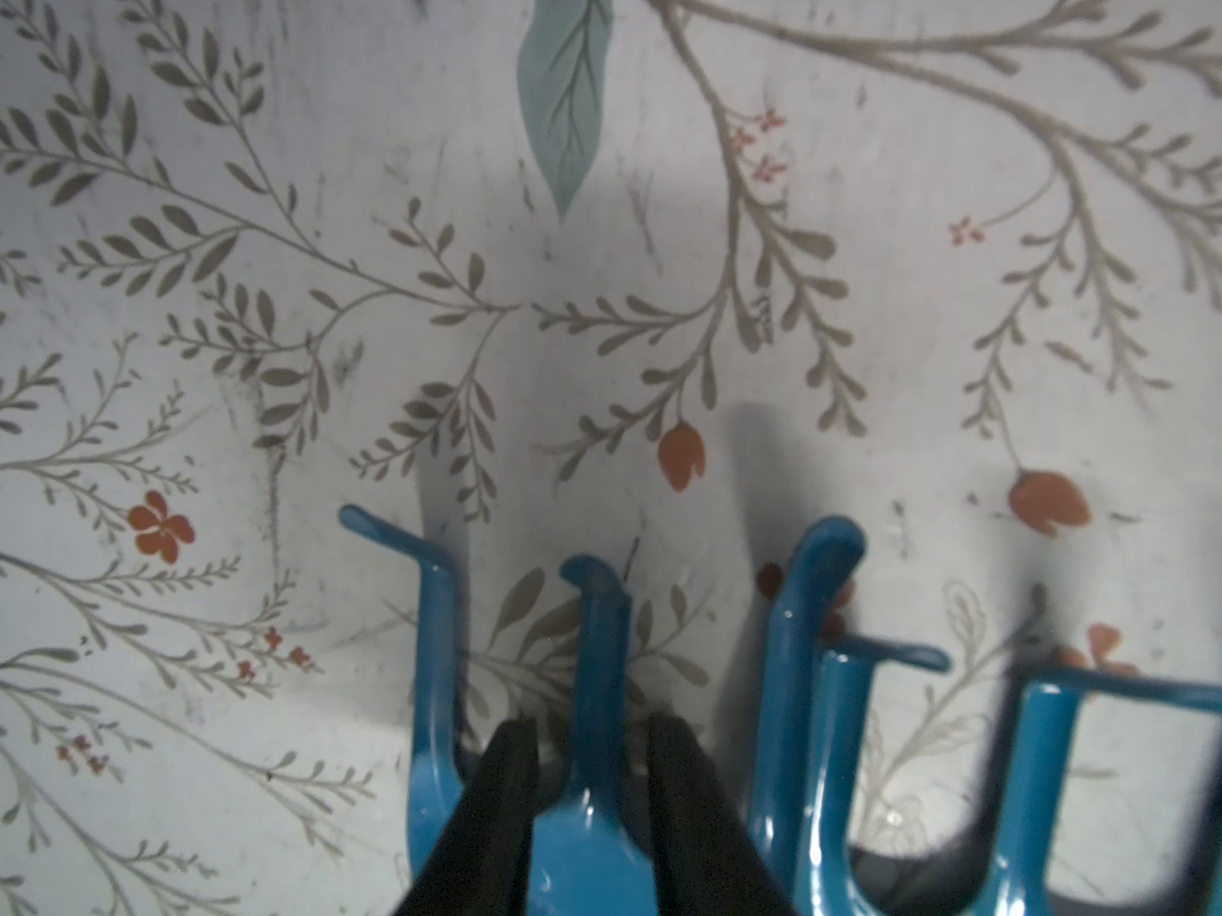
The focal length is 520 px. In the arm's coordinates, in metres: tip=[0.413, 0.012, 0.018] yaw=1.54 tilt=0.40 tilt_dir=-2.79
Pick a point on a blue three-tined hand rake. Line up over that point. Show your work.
Blue three-tined hand rake: pixel (588, 869)
Spot straight below the gripper: (587, 737)
Gap right in the image ≈ 0.000 m
Gap up in the image ≈ -0.026 m
Image right, in the arm's axes = (cos(yaw), sin(yaw)) = (cos(1.54), sin(1.54)) = (0.031, 1.000)
Image up, in the arm's axes = (-sin(yaw), cos(yaw)) = (-1.000, 0.031)
Move = gap right * image right + gap up * image up = 0.000 * (0.031, 1.000) + (-0.026) * (-1.000, 0.031) = (0.026, -0.001) m
Target = tip + move = (0.413, 0.012) + (0.026, -0.001) = (0.439, 0.011) m
Distance to move = sqrt(0.026^2 + (-0.001)^2) = 0.026 m
Lined up before the move (within 0.02 m)? 0.026 >= 0.02, so no
